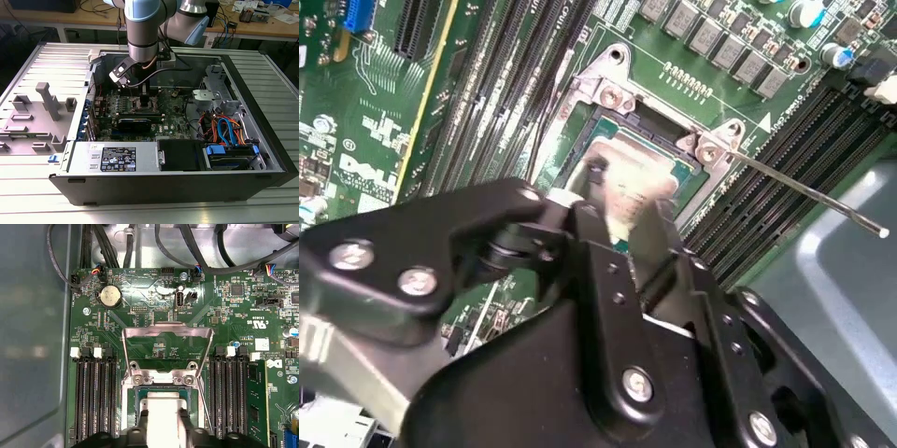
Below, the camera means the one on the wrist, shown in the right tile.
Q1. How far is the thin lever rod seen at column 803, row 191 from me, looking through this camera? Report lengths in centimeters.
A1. Around 11.1 cm.

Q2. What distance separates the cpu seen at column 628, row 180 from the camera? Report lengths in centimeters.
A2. Around 15.6 cm.

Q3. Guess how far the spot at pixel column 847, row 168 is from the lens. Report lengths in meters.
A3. Around 0.156 m.

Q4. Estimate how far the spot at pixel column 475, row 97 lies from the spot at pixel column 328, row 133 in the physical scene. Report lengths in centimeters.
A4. Around 6.9 cm.

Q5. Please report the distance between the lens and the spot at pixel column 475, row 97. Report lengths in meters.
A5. Around 0.144 m.

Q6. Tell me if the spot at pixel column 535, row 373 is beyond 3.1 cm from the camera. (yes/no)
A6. Yes.

